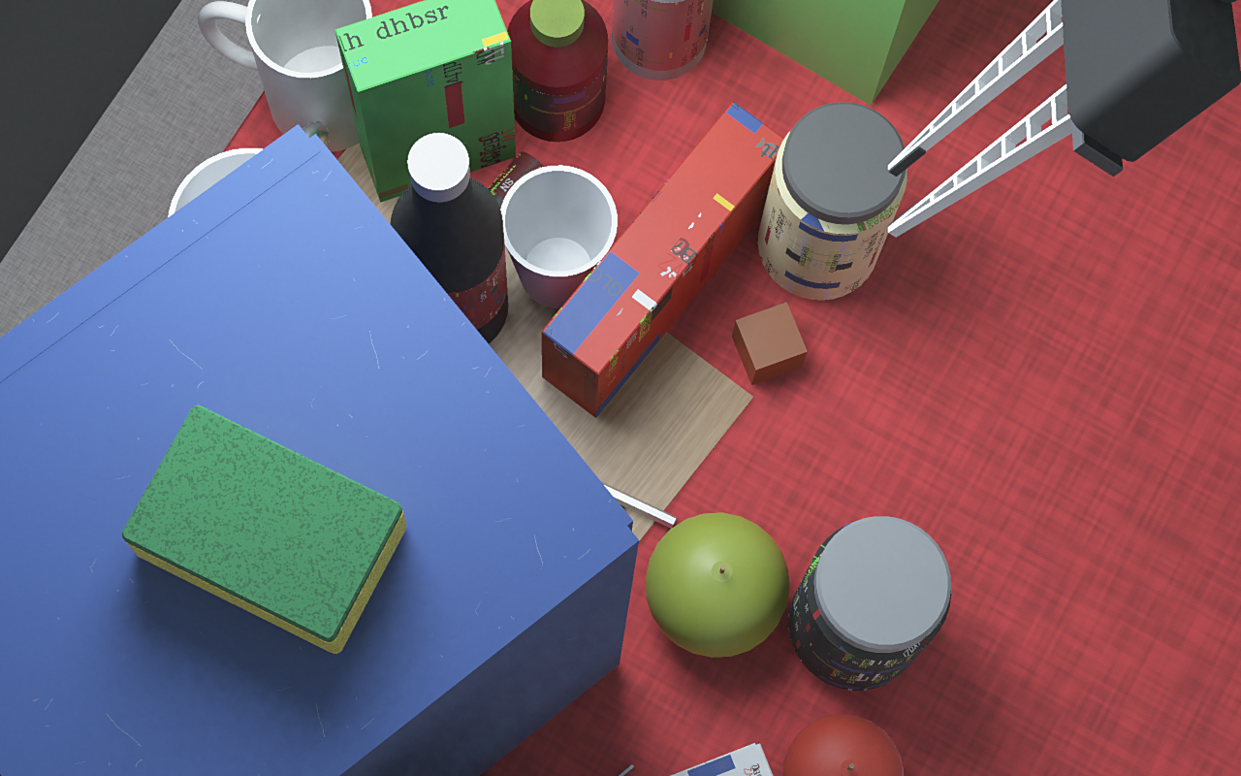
[INFO] more distant: the surface at (705, 274) or the sponge at (266, 529): The surface at (705, 274)
[INFO] the surface at (705, 274) distance from the sponge at (266, 529): 46 cm
[INFO] the surface at (12, 418)/the box at (660, 261) closer to camera: The surface at (12, 418)
[INFO] extra camera distance the surface at (747, 207) compared to the surface at (255, 630): 35 cm
[INFO] the jar at (870, 602) z distance from camera: 121 cm
